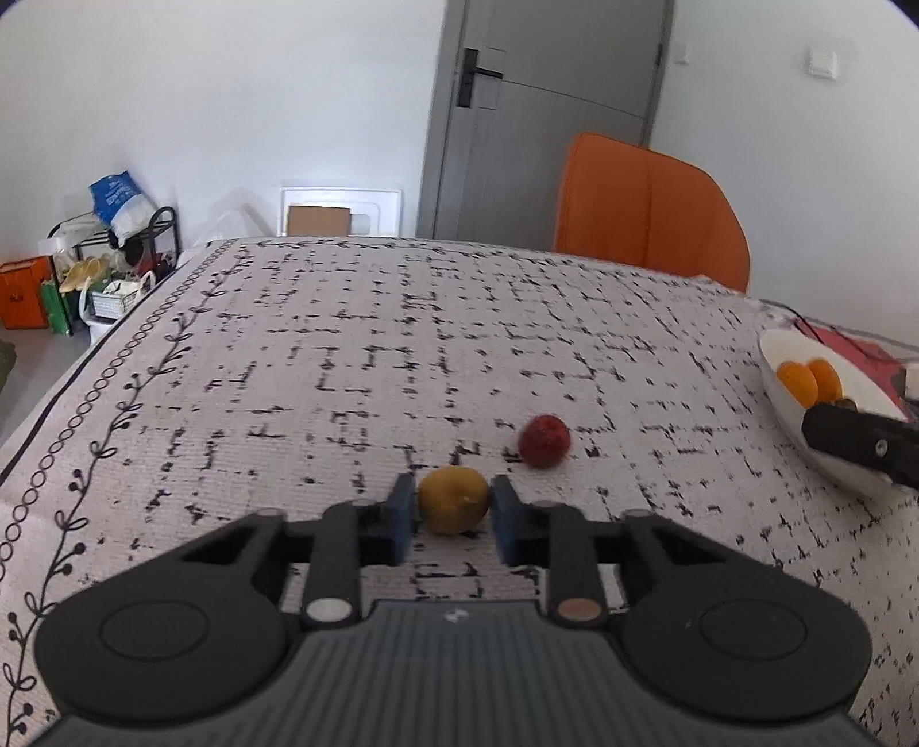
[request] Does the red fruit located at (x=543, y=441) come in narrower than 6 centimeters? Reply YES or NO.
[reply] YES
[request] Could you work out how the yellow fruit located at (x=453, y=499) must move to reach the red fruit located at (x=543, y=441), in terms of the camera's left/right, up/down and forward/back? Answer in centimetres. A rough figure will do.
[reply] right 4, up 1, forward 5
